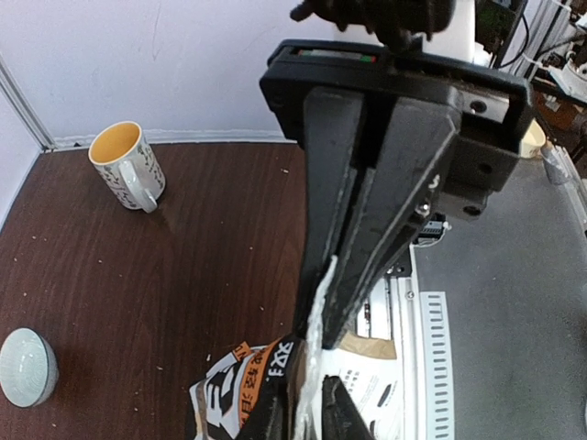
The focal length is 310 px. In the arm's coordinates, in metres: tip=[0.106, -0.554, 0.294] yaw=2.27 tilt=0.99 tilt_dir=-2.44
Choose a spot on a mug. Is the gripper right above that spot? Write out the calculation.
Mug: pixel (143, 176)
Spot straight below the gripper: (304, 389)
Gap right in the image ≈ -0.234 m
Gap up in the image ≈ 0.274 m
Image right, in the arm's axes = (cos(yaw), sin(yaw)) = (cos(2.27), sin(2.27)) = (-0.644, 0.765)
Image up, in the arm's axes = (-sin(yaw), cos(yaw)) = (-0.765, -0.644)
Move = gap right * image right + gap up * image up = -0.234 * (-0.644, 0.765) + 0.274 * (-0.765, -0.644) = (-0.059, -0.355) m
Goal = tip + move = (0.106, -0.554) + (-0.059, -0.355) = (0.047, -0.909) m
Length of the move = sqrt((-0.059)^2 + (-0.355)^2) = 0.360 m
Lined up (within 0.02 m)? 0.360 >= 0.02, so no
